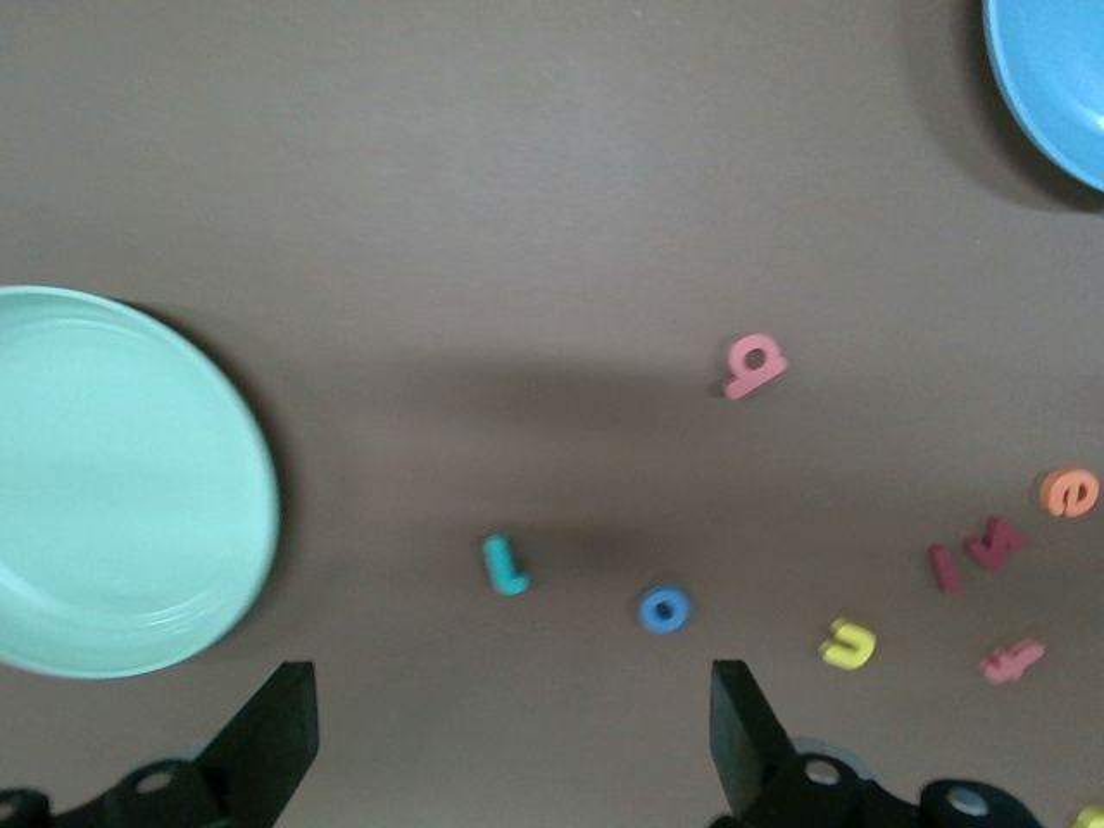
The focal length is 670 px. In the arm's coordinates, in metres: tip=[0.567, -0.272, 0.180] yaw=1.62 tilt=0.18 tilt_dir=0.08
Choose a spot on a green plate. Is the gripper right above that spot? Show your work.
Green plate: pixel (140, 501)
Where the gripper would land: (534, 447)
Error right in the picture ≈ -0.204 m
Error up in the picture ≈ -0.023 m
Picture right, in the arm's axes = (cos(yaw), sin(yaw)) = (cos(1.62), sin(1.62)) = (-0.049, 0.999)
Picture up, in the arm's axes = (-sin(yaw), cos(yaw)) = (-0.999, -0.049)
Move = error right * picture right + error up * picture up = -0.204 * (-0.049, 0.999) + (-0.023) * (-0.999, -0.049) = (0.033, -0.203) m
New position = tip + move = (0.567, -0.272) + (0.033, -0.203) = (0.600, -0.475) m
Length of the move = sqrt(0.033^2 + (-0.203)^2) = 0.206 m
Lined up (within 0.02 m)? 0.206 >= 0.02, so no
